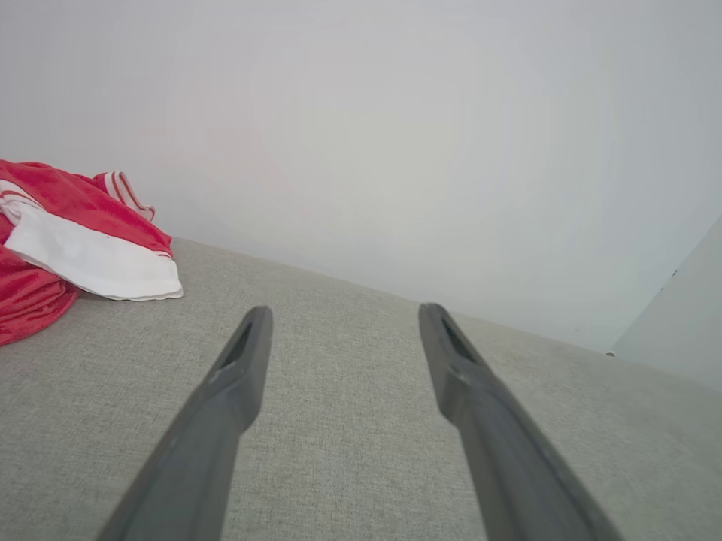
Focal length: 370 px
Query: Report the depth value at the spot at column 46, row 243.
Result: It's about 25.7 cm away.
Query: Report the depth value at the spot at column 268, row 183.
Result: It's about 54.0 cm away.
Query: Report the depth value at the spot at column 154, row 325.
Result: It's about 29.2 cm away.
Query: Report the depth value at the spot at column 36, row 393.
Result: It's about 21.6 cm away.
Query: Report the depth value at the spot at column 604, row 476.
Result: It's about 30.2 cm away.
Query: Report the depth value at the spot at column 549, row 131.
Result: It's about 53.8 cm away.
